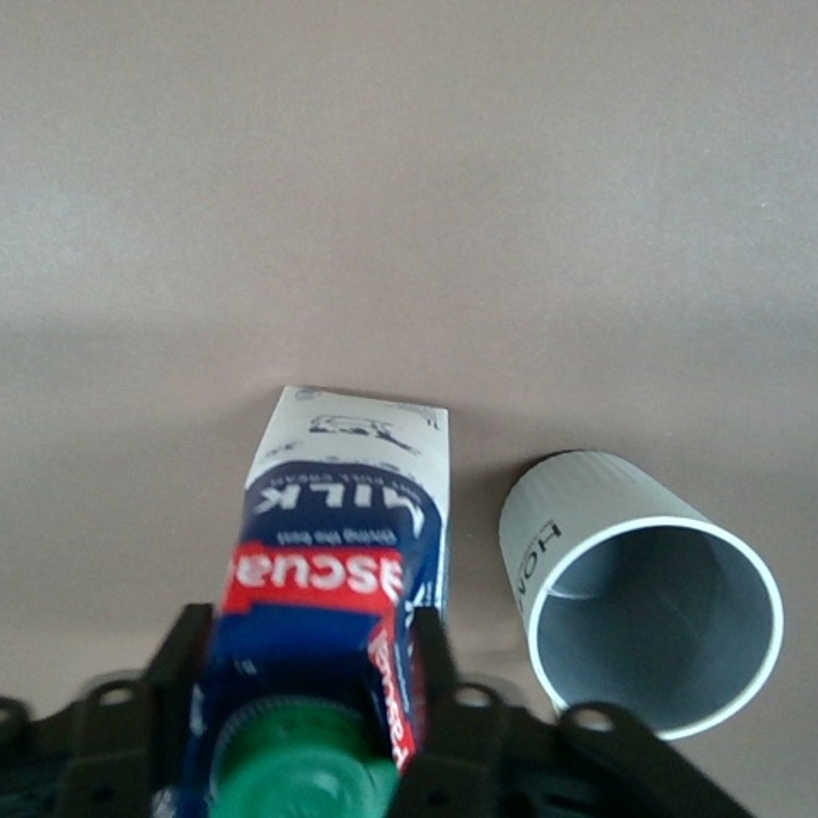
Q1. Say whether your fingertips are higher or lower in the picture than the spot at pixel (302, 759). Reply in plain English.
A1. The fingertips are higher in the picture.

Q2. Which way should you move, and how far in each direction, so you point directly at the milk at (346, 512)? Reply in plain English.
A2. You'd go 0.9 centimetres right and 3.6 centimetres up.

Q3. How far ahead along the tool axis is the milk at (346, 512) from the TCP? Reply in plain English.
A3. 1.3 centimetres or so.

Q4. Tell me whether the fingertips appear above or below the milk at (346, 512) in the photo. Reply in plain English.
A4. In the photo, the fingertips are below the milk at (346, 512).

